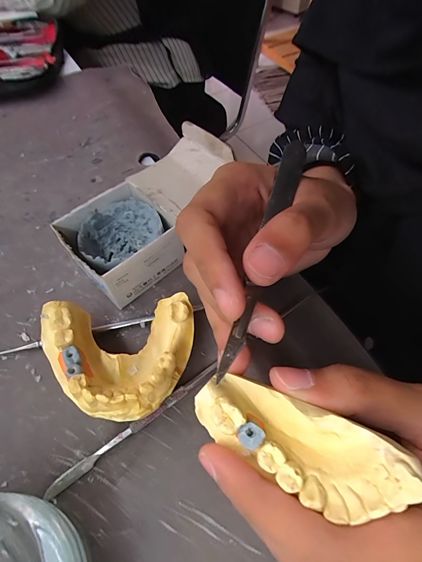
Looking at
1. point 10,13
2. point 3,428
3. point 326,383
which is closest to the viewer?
point 326,383

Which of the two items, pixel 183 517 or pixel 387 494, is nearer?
pixel 387 494

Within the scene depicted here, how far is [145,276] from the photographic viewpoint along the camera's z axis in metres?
0.180

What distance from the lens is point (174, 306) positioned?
0.517 feet

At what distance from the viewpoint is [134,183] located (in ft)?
0.622

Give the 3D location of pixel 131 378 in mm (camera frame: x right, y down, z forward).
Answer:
(-38, 46, 145)

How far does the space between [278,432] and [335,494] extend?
0.076ft

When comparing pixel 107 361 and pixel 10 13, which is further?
pixel 10 13

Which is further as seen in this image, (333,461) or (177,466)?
(177,466)

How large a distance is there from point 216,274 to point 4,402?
135 millimetres

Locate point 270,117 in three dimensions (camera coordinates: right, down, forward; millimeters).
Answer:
(342, -934, 1747)

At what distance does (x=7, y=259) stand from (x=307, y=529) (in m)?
0.222

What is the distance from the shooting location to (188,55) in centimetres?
72.7

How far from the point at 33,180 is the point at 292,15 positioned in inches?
96.05

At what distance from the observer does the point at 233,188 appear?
137 millimetres

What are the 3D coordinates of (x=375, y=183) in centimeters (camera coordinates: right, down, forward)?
(11.4, -6.7, 21.1)

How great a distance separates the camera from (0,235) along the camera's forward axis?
0.217 meters

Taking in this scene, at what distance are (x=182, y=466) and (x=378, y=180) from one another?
210 mm

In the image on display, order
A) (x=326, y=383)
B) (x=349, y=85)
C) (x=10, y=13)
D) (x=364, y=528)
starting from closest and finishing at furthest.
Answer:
(x=364, y=528) → (x=326, y=383) → (x=349, y=85) → (x=10, y=13)

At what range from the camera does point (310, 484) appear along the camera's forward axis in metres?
0.087

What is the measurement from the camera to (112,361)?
145 mm

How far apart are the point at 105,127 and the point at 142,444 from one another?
0.270 meters

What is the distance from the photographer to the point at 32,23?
0.398 m
